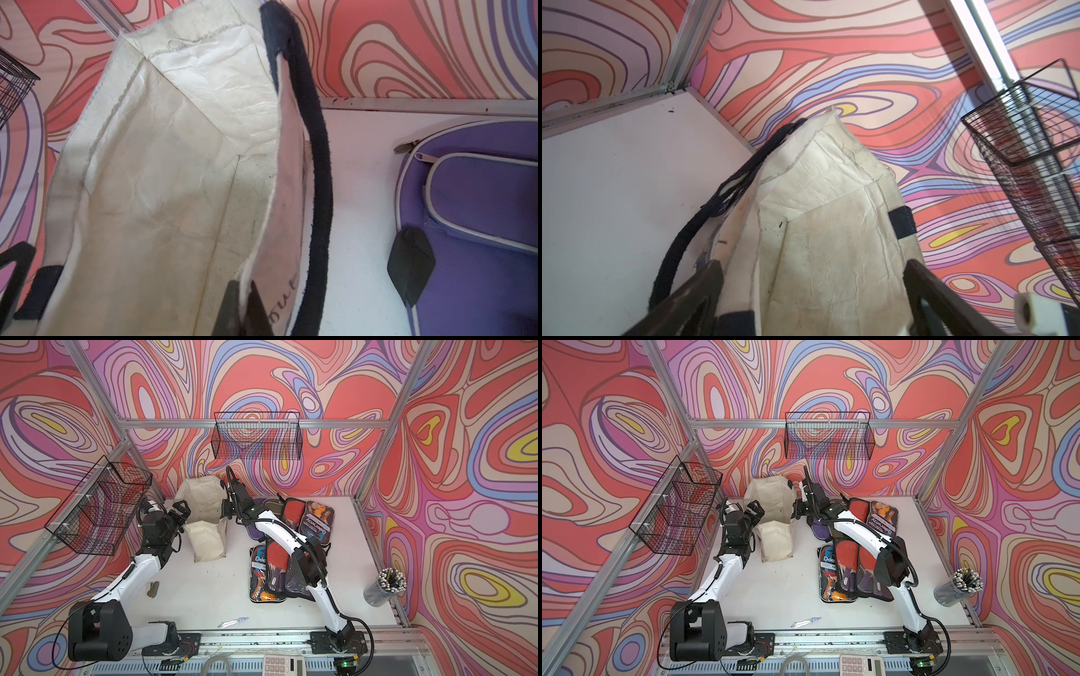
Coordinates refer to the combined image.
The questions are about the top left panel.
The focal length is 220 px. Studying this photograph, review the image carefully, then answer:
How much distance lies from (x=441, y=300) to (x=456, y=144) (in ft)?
0.502

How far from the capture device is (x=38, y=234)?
367 mm

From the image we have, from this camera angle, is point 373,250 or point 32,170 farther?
point 32,170

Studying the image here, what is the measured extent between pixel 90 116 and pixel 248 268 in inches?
8.97

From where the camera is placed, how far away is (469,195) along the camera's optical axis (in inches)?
9.68

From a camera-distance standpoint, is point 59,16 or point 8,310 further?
point 59,16

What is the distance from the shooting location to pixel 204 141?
0.308m

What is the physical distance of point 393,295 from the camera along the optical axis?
25.4 cm

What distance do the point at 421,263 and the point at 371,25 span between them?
0.258 meters

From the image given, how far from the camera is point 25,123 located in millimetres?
328

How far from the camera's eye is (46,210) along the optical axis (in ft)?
0.619

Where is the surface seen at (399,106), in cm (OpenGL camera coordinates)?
(19.1, 8.6, -35.9)

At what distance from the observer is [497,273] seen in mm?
222

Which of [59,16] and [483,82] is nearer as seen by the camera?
[483,82]

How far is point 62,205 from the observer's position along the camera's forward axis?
0.197 metres

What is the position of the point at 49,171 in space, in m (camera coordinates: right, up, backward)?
(-0.417, -0.007, -0.368)

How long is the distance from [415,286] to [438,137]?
0.514ft
